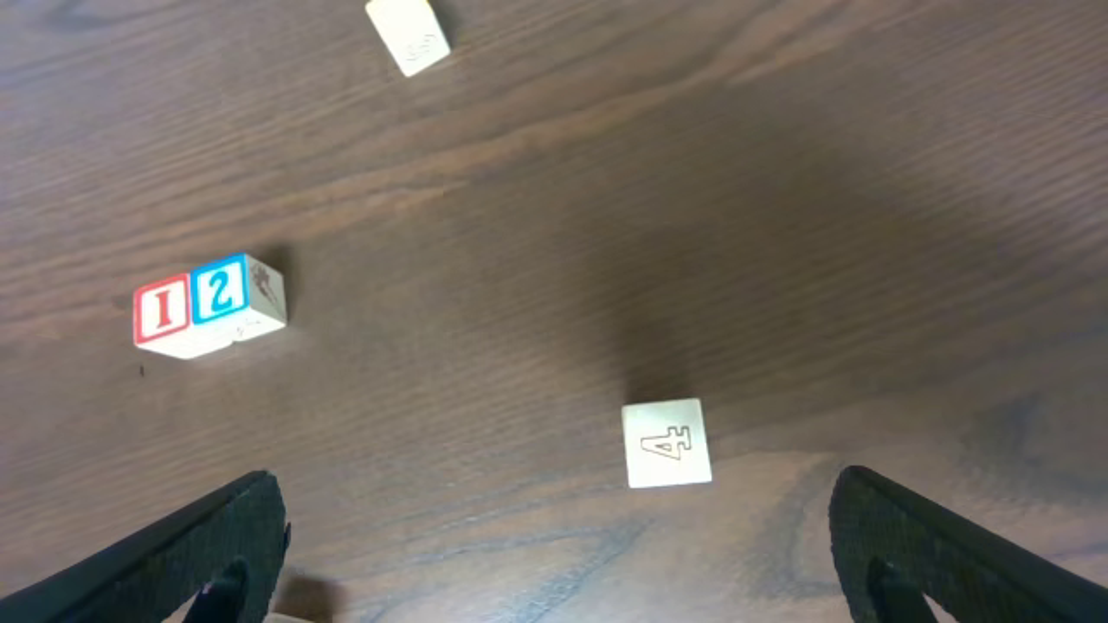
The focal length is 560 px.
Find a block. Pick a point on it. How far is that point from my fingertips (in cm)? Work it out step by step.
Where the fingertips would meet: pixel (547, 515), depth ~ 9.5 cm
Block: pixel (663, 424), depth ~ 20.8 cm
Forward = object depth - fingertip depth = 20.8 - 9.5 = 11.3 cm
Right of the fingertips ~ 4.3 cm
Down from the fingertips ~ 0.8 cm
Straight-line distance = sqrt(forward**2 + right**2 + down**2) = sqrt(11.3**2 + 4.3**2 + 0.8**2) = 12.1 cm
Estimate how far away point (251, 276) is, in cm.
26.4
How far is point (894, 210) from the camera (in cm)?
24.7
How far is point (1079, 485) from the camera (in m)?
0.20
